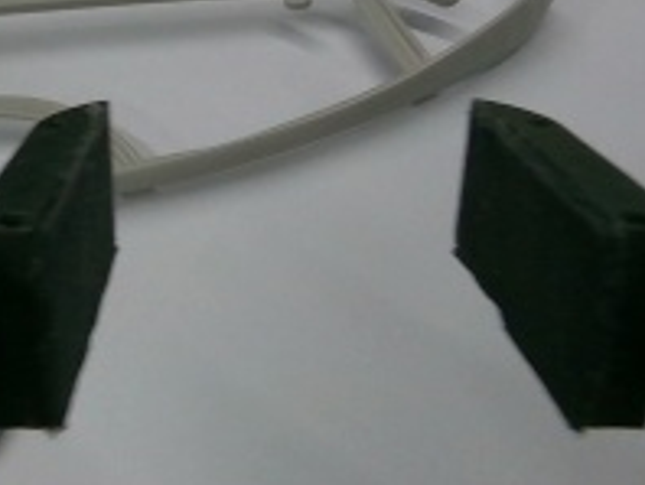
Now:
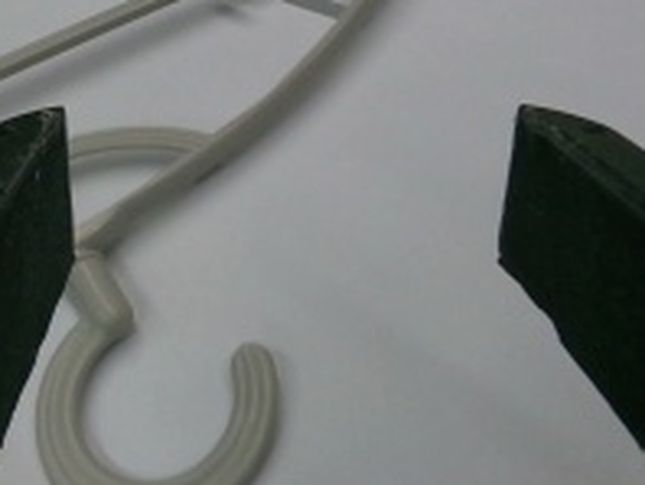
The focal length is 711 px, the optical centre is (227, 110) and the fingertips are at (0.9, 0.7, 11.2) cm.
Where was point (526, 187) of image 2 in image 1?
[476, 179]
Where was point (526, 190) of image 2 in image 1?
[476, 182]
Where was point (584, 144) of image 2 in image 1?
[527, 137]
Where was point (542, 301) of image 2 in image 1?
[490, 288]
